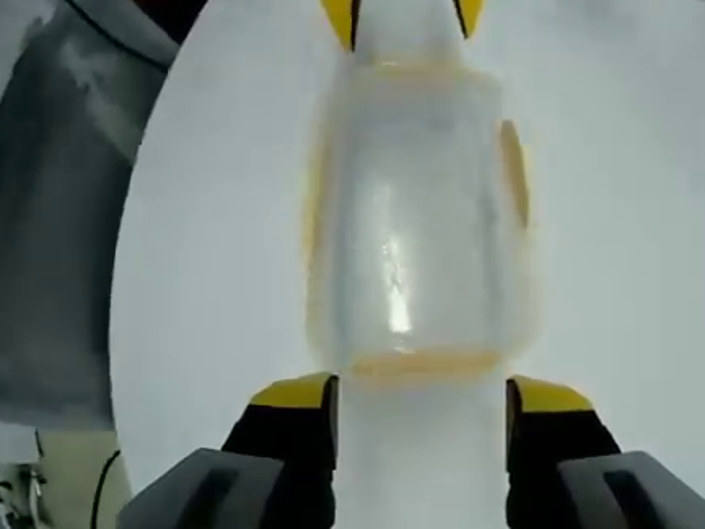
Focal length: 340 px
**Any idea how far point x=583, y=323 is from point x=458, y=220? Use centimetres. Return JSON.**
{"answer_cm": 12}

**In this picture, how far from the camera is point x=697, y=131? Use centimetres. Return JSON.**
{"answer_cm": 21}

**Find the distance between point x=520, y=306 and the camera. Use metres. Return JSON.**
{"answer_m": 0.21}

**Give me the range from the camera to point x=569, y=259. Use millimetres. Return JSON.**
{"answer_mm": 211}

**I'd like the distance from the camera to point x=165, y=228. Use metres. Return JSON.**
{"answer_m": 0.27}

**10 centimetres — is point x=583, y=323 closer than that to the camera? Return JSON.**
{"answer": false}

